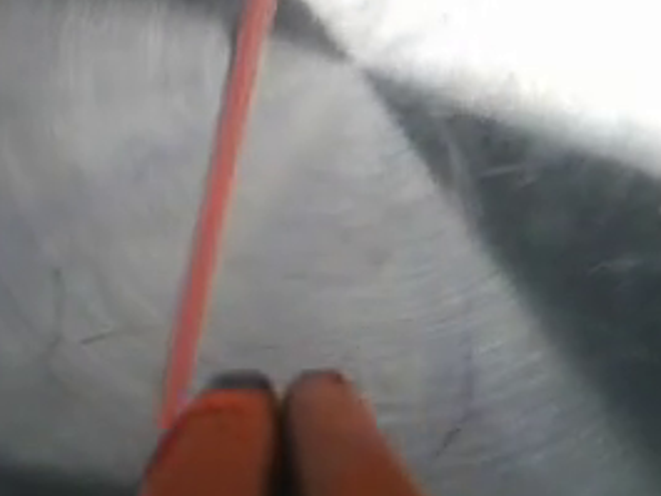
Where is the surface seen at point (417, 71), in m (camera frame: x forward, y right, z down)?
(0.230, 0.016, -0.033)

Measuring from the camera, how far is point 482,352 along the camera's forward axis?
232 millimetres

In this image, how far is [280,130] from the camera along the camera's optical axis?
0.229 m

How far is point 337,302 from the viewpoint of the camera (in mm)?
230

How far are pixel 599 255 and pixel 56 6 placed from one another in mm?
112

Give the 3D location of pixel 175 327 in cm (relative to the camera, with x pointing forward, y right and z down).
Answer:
(22.9, -2.9, 1.5)

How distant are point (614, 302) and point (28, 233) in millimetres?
110

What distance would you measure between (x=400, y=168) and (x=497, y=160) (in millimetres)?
18

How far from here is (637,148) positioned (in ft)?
0.766

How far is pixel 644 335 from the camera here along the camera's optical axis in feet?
0.770

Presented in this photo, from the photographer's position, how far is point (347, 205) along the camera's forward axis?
0.230 m

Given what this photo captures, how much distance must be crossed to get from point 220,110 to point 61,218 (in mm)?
36

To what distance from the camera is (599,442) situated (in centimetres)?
23.4

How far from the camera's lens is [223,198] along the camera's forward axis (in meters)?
0.228

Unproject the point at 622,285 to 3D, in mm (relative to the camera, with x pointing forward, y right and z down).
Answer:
(234, 54, 7)

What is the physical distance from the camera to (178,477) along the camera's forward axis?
0.095 m

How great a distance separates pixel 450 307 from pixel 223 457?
137 mm

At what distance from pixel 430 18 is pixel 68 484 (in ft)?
0.359
